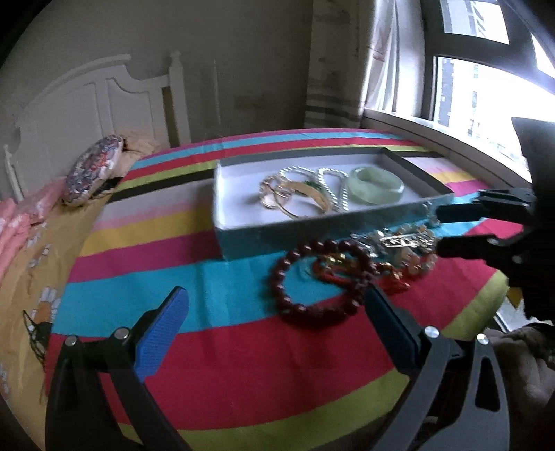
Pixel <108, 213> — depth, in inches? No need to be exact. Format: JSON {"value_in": 10}
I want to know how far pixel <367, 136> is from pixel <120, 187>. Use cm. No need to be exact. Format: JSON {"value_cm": 63}
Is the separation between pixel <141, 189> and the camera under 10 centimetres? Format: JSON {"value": false}
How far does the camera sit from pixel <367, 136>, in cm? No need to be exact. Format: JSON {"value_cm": 54}
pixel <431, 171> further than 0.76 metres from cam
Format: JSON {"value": false}
